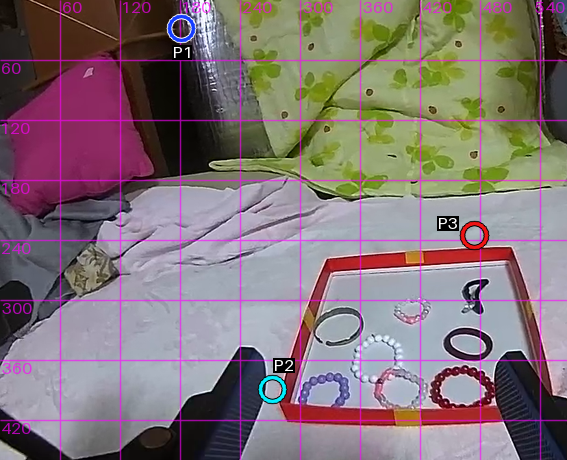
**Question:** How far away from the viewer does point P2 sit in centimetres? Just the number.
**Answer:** 45.5

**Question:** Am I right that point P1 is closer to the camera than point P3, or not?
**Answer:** Nope

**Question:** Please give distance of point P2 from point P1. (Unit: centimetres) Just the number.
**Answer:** 108.5

